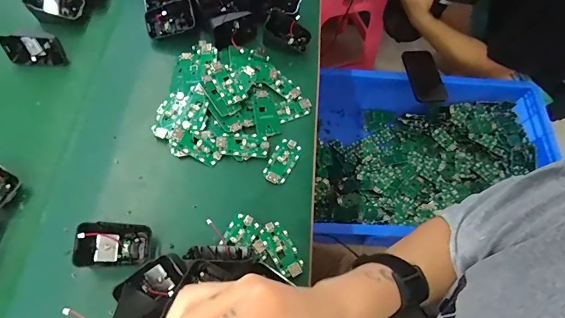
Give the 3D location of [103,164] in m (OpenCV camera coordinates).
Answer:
(-0.214, 0.007, 0.425)

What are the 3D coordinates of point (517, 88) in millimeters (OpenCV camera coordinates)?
(566, -170, 852)

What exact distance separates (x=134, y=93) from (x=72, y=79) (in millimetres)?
90

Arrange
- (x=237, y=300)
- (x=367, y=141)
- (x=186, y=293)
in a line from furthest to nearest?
(x=367, y=141) > (x=186, y=293) > (x=237, y=300)

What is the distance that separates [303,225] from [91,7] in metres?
0.454

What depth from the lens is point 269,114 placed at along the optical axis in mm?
471

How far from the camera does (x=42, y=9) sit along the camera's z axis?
488mm

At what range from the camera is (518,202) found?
0.900 ft

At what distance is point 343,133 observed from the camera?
94.5 centimetres

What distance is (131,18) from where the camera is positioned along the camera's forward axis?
524 millimetres

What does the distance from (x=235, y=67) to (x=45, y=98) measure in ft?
0.811

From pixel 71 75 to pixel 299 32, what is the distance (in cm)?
32.0

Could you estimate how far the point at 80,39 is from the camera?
19.94 inches

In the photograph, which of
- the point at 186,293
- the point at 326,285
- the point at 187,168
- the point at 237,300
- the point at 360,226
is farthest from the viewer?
the point at 360,226

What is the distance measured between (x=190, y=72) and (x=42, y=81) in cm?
19.5

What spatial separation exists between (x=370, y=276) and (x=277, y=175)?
174mm

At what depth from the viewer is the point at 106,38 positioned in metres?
0.510

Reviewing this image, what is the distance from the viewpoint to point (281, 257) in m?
0.395

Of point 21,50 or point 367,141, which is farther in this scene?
point 367,141

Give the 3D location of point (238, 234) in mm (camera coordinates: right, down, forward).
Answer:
(-49, 84, 395)

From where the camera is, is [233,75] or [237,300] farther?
[233,75]

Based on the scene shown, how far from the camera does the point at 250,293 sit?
231 millimetres

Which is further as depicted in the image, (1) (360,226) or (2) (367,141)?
(2) (367,141)
